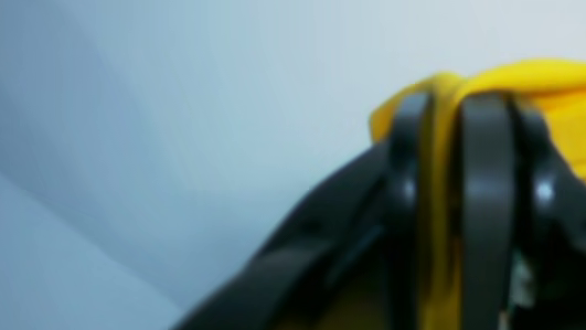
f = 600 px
What's the depth of the spot at pixel (326, 216) in this frame? A rough figure will do. Reply in plain English.
Close to 4 inches.
which one closer to camera, the spot at pixel (107, 160) or the spot at pixel (193, 18)? Reply in plain English.
The spot at pixel (193, 18) is nearer the lens.
Range to the spot at pixel (298, 123)? A rough figure will do. Reply in plain English.
Around 24 inches.
Does the spot at pixel (98, 185) sit beyond the 50 inches mark from the camera? (Y/N)
N.
Give the depth of the spot at pixel (114, 98) relative to the camera. A rough figure will do. Reply in plain English.
Around 25 inches.
distance camera the spot at pixel (23, 71)
A rough figure will do. Reply in plain English.
Maybe 25 inches.
